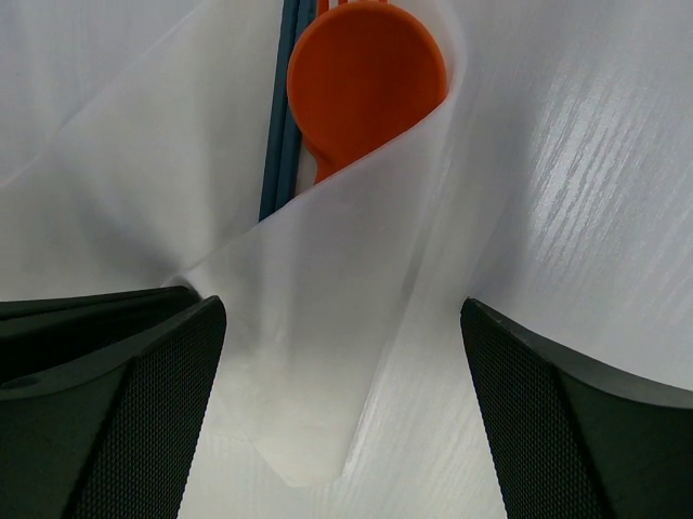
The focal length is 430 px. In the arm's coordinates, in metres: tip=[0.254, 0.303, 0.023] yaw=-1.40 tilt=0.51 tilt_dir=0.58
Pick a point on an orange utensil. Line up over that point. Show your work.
Orange utensil: at (366, 67)
Spot straight below the gripper: (345, 298)
Gap right in the image ≈ 0.008 m
Gap up in the image ≈ 0.078 m
Image right, in the arm's axes = (cos(yaw), sin(yaw)) = (cos(-1.40), sin(-1.40)) = (0.170, -0.985)
Image up, in the arm's axes = (-sin(yaw), cos(yaw)) = (0.985, 0.170)
Move = gap right × image right + gap up × image up = 0.008 × (0.170, -0.985) + 0.078 × (0.985, 0.170) = (0.078, 0.005) m
Target = tip + move = (0.254, 0.303) + (0.078, 0.005) = (0.332, 0.308) m
Distance to move = √(0.078² + 0.005²) = 0.078 m
Lined up before the move (within 0.02 m)? 0.078 ≥ 0.02, so no
